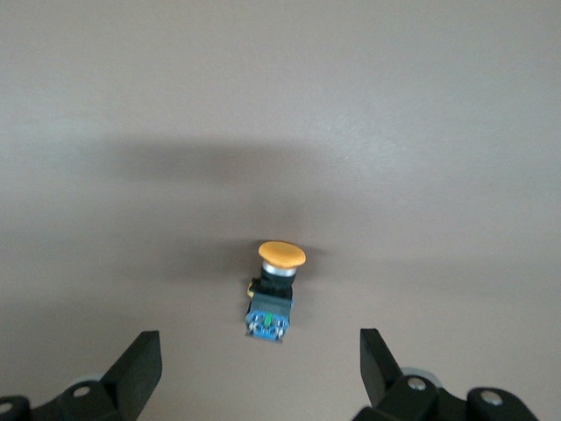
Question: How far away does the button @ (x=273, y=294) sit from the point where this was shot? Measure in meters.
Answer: Approximately 0.275 m

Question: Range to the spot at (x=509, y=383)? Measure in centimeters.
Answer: Approximately 31.3 cm

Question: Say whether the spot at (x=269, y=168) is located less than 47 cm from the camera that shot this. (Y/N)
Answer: Y

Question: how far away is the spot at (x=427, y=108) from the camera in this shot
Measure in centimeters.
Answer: Approximately 26.6 cm

